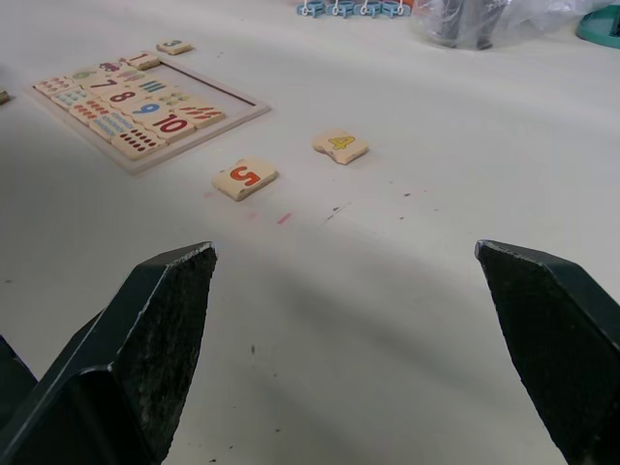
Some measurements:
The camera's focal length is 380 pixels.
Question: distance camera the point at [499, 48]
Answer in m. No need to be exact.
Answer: Maybe 0.42 metres.

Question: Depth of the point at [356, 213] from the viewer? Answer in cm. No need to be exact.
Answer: 23 centimetres.

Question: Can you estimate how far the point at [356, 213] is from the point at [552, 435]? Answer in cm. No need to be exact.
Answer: Approximately 16 centimetres.

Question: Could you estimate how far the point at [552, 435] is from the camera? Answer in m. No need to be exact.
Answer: I'd say 0.07 metres.

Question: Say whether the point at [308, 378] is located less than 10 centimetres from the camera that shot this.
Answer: No.

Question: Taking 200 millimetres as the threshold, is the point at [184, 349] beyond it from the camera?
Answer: No.

